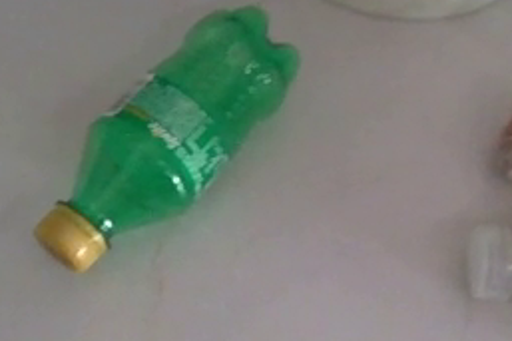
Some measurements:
### Does the green plastic bottle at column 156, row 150 measure over 2 cm across?
yes

### If we moved the green plastic bottle instead of the camera, which way sideways would it need to go to be horizontally centred in the photo?
right

